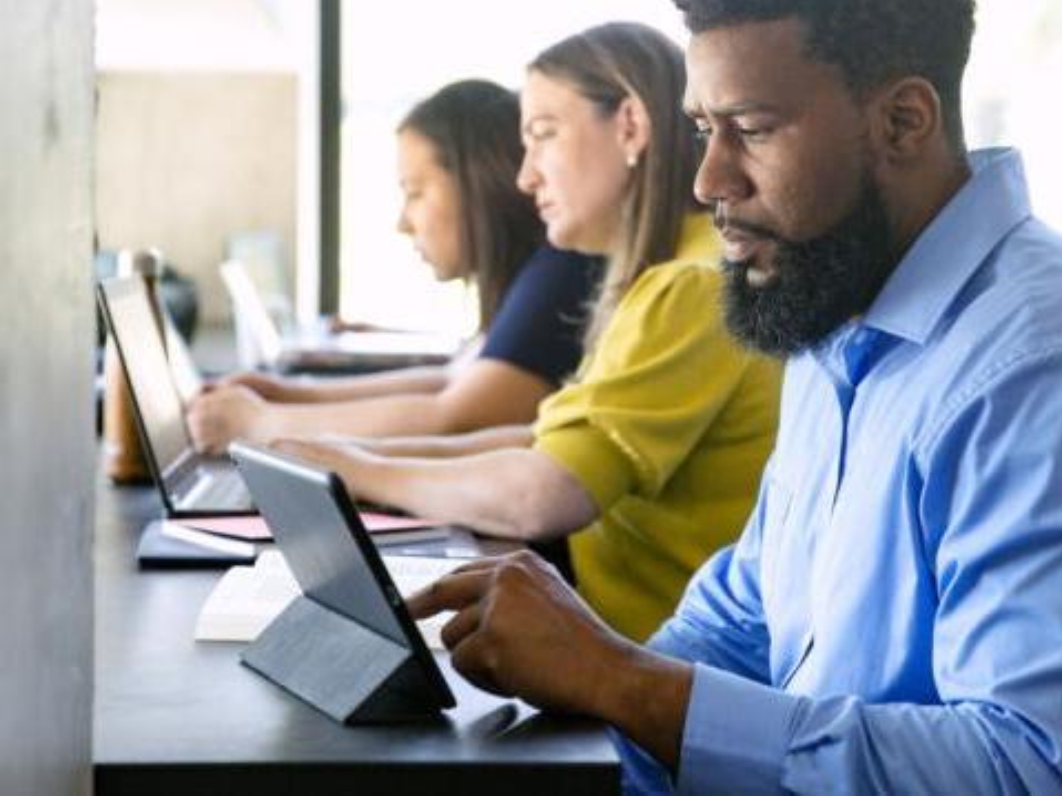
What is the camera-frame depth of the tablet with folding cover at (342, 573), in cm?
127.1
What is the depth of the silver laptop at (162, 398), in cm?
230.3
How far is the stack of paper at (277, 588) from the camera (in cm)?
156.2
